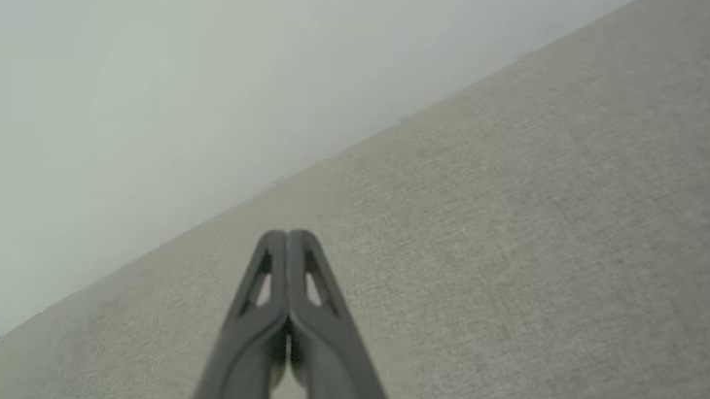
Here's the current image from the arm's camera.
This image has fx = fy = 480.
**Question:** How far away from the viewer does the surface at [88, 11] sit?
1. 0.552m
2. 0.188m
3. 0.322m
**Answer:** 1

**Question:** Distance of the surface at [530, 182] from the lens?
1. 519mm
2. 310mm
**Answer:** 2

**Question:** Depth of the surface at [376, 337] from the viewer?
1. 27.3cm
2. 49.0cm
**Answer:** 1

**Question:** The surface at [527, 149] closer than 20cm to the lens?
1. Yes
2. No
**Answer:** 2

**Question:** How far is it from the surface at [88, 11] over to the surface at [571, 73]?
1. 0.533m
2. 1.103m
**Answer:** 1

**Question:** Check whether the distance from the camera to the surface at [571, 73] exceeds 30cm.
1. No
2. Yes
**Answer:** 2

